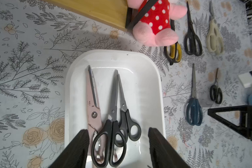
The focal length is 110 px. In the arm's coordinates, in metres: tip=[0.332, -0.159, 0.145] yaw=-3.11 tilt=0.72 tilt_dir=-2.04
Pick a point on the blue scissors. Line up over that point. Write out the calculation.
Blue scissors: pixel (194, 112)
Going straight down, the gripper lands at: (91, 108)
Offset right in the image ≈ 0.296 m
Offset up in the image ≈ -0.031 m
Image right, in the arm's axes = (cos(yaw), sin(yaw)) = (cos(-3.11), sin(-3.11)) = (-1.000, -0.032)
Image up, in the arm's axes = (-sin(yaw), cos(yaw)) = (0.032, -1.000)
Move = offset right × image right + offset up × image up = 0.296 × (-1.000, -0.032) + (-0.031) × (0.032, -1.000) = (-0.297, 0.022) m
Target = tip + move = (0.332, -0.159) + (-0.297, 0.022) = (0.035, -0.137) m
Distance to move = √((-0.297)² + 0.022²) = 0.298 m
Lined up to begin with (within 0.02 m)? 0.298 ≥ 0.02, so no
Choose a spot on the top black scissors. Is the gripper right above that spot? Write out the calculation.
Top black scissors: pixel (114, 104)
Going straight down, the gripper lands at: (91, 108)
Offset right in the image ≈ 0.046 m
Offset up in the image ≈ 0.005 m
Image right, in the arm's axes = (cos(yaw), sin(yaw)) = (cos(-3.11), sin(-3.11)) = (-1.000, -0.032)
Image up, in the arm's axes = (-sin(yaw), cos(yaw)) = (0.032, -1.000)
Move = offset right × image right + offset up × image up = 0.046 × (-1.000, -0.032) + 0.005 × (0.032, -1.000) = (-0.046, -0.006) m
Target = tip + move = (0.332, -0.159) + (-0.046, -0.006) = (0.286, -0.165) m
Distance to move = √((-0.046)² + (-0.006)²) = 0.046 m
Lined up (within 0.02 m)? 0.046 ≥ 0.02, so no
